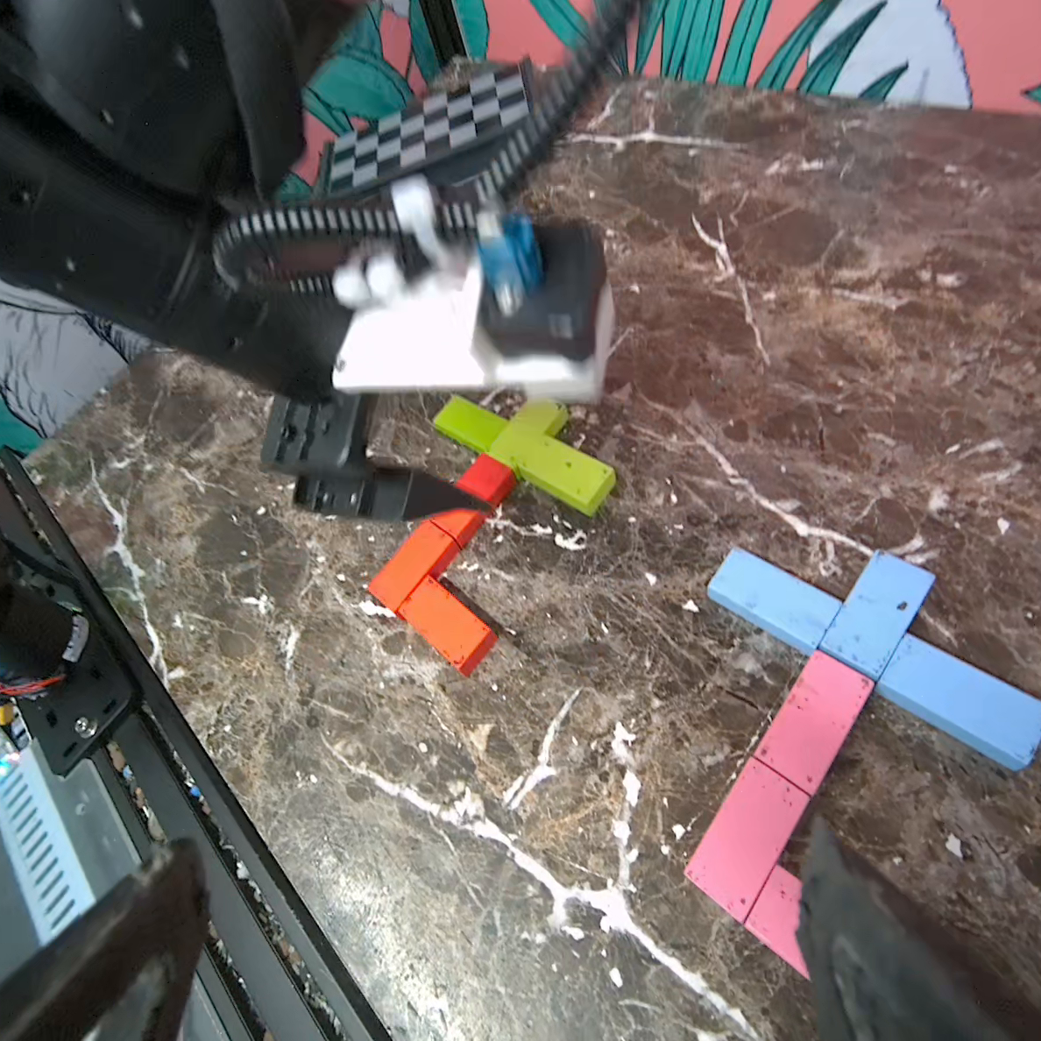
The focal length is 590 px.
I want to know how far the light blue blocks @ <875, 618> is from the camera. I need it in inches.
Roughly 11.6 in.
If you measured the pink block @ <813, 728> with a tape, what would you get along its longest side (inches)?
Roughly 2.4 in.
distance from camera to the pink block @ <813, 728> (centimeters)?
Roughly 28.0 cm.
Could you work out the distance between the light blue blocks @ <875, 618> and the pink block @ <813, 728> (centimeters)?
Roughly 6.3 cm.
